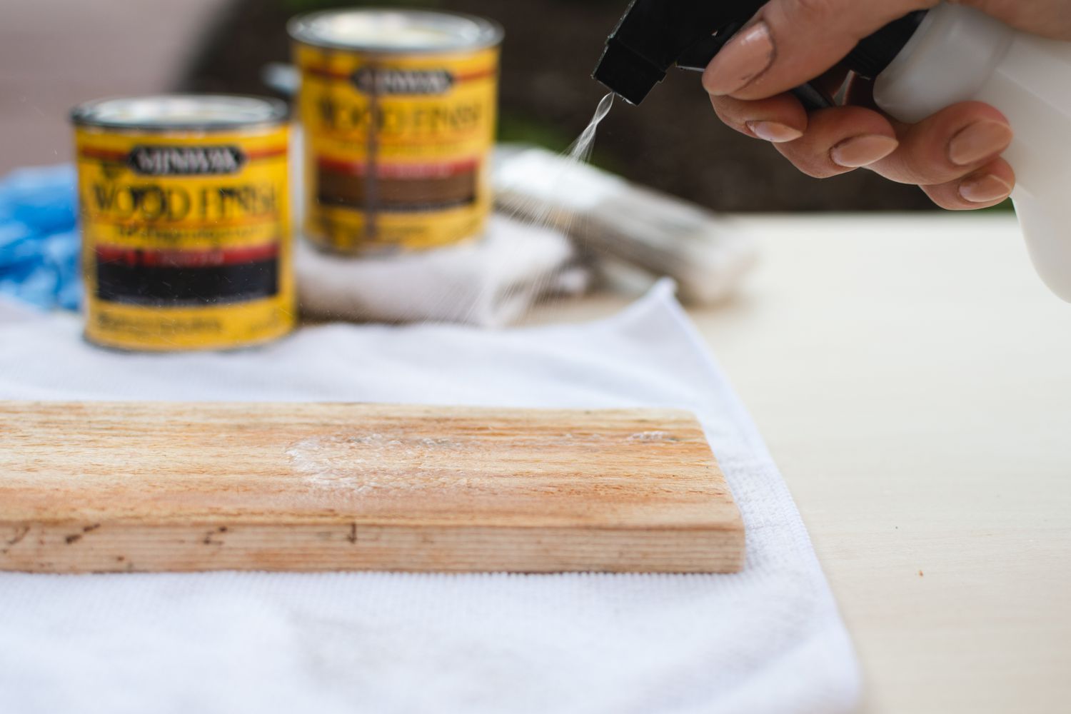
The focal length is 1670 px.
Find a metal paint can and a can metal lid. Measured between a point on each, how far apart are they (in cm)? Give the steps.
Metal paint can: pixel (185, 222), depth: about 64.3 cm
Can metal lid: pixel (182, 111), depth: about 67.5 cm
Gap across the image: about 4.8 cm
Depth gap = 67.5 - 64.3 = 3.2 cm
Straight-line distance = sqrt(gap across the image^2 + depth gap^2) = sqrt(4.8^2 + 3.2^2) = 5.8 cm
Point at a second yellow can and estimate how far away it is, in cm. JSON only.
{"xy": [396, 128], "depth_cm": 70.0}
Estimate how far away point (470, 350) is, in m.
0.688
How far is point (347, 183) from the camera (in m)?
0.712
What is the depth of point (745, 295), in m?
0.776
